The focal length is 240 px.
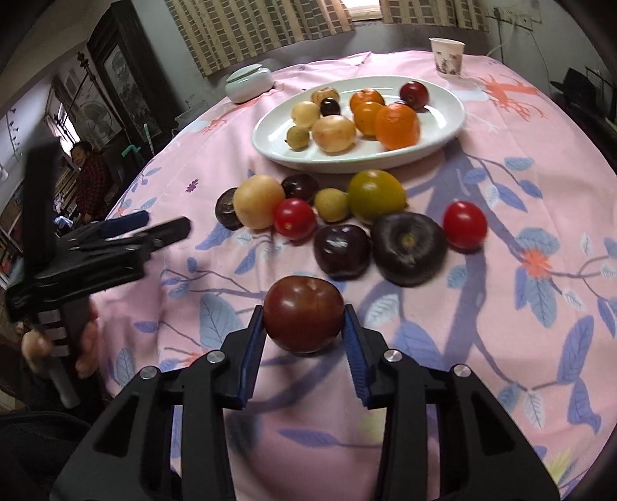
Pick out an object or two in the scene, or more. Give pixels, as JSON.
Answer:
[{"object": "oval white ceramic plate", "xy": [444, 127]}, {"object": "white paper cup", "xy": [446, 57]}]

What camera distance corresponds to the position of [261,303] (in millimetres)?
154

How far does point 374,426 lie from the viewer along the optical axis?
9.0 centimetres

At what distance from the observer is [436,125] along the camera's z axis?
0.208 m

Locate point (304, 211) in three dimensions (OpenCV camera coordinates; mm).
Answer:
(0, -28, 165)

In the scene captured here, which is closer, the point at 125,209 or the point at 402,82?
the point at 402,82

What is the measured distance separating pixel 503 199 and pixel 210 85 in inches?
65.83

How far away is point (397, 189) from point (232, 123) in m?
0.426

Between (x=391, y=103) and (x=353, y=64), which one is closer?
(x=391, y=103)

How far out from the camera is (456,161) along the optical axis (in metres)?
0.171

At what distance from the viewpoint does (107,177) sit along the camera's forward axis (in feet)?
4.377

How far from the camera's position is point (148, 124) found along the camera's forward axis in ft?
4.222

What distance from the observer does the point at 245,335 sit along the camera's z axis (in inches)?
3.60

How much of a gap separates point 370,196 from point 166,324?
179 millimetres

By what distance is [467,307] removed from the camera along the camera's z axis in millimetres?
111

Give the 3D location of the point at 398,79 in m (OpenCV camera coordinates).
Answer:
(0.138, -0.258, 0.264)

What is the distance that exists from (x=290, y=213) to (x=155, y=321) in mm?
151
